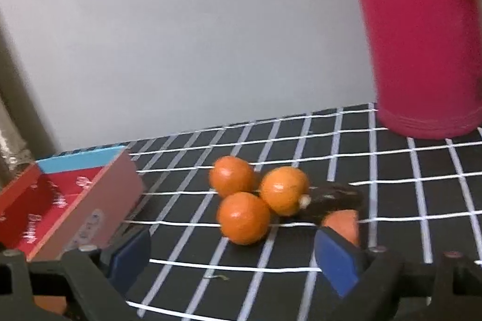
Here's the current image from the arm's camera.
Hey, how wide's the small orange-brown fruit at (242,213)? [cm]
3.9 cm
